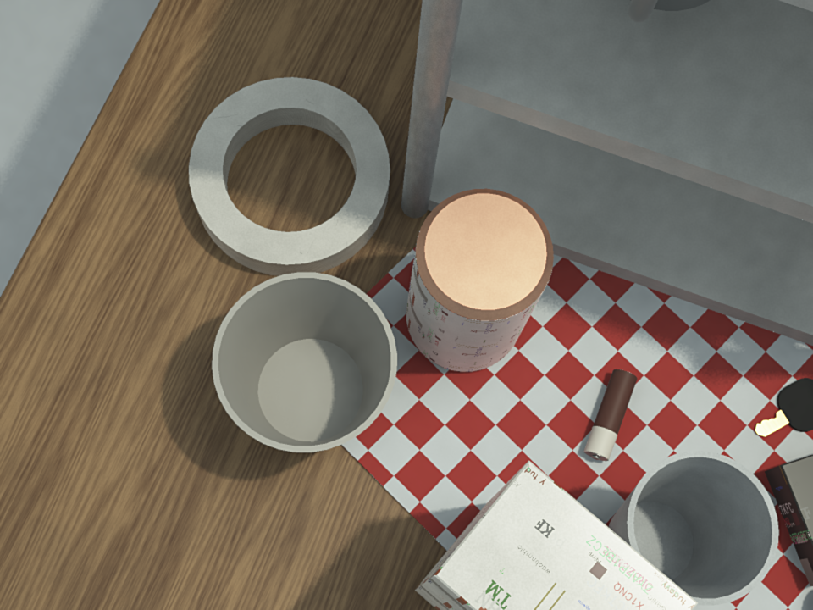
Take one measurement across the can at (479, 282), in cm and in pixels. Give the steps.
Real size ≈ 6.3 cm
Edge pixels: (415, 248), (532, 310)
Size in the image = √((532 − 415)² + (310 − 248)²) = 132 px
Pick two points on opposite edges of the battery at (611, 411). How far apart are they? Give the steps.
Real size ≈ 5.2 cm
Edge pixels: (595, 458), (626, 371)
Size in the image = √((626 − 595)² + (458 − 371)²) = 92 px
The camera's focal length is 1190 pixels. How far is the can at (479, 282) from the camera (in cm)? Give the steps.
Depth = focal length × real size ÷ size in the image = 1190 × 6.3 ÷ 132 = 56.8 cm
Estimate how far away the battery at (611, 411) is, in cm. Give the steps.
Depth = focal length × real size ÷ size in the image = 1190 × 5.2 ÷ 92 = 67.3 cm
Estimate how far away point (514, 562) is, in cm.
48.2
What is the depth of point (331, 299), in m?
0.622
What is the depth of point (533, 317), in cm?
68.4
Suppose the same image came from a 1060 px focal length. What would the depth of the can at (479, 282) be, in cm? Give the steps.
Depth = focal length × real size ÷ size in the image = 1060 × 6.3 ÷ 132 = 50.6 cm
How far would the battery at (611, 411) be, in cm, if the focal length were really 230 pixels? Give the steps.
Depth = focal length × real size ÷ size in the image = 230 × 5.2 ÷ 92 = 13.0 cm
